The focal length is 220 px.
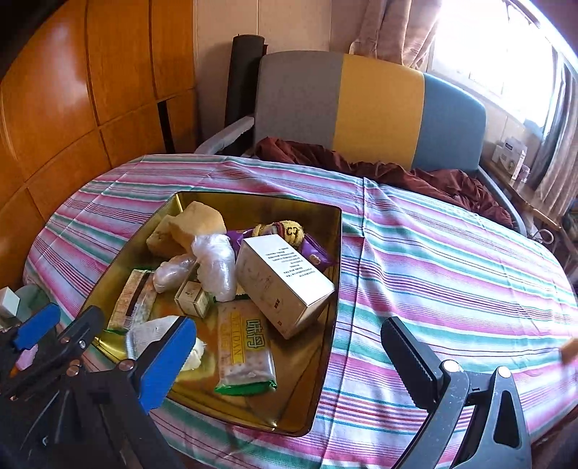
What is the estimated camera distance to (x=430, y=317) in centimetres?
23.3

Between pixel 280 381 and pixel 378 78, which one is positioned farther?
pixel 378 78

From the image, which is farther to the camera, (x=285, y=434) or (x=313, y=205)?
(x=313, y=205)

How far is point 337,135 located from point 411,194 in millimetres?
557

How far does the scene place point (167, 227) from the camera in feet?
0.956

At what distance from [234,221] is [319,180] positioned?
208 millimetres

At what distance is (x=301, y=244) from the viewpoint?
261 millimetres

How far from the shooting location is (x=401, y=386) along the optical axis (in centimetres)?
17.7

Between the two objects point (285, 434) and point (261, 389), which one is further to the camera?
point (261, 389)

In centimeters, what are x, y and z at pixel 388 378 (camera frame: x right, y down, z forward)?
(10.4, 13.0, 18.6)

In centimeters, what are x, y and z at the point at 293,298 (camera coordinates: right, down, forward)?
(0.5, 3.8, 18.2)

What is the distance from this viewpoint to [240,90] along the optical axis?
2.837 feet

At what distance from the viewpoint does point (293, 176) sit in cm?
45.5

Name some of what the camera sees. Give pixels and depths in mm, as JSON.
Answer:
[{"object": "gold tin", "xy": [327, 231], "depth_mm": 322}, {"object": "striped tablecloth", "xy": [452, 260], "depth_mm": 308}]

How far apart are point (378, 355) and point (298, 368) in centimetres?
8.5

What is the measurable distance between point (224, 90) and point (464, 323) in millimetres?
1460

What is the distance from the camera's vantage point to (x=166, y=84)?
775mm

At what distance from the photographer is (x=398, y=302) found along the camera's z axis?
252 mm
